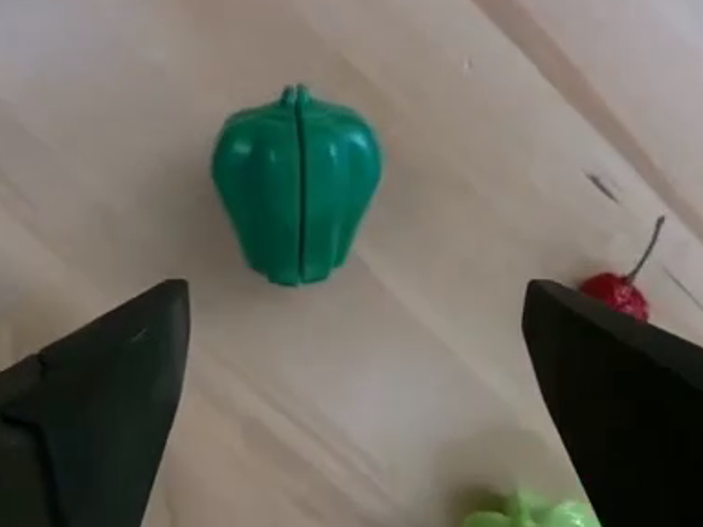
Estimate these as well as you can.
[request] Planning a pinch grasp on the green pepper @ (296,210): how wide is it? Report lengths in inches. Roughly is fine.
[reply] 2 inches
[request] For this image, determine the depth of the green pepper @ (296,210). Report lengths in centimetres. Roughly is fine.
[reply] 16 centimetres
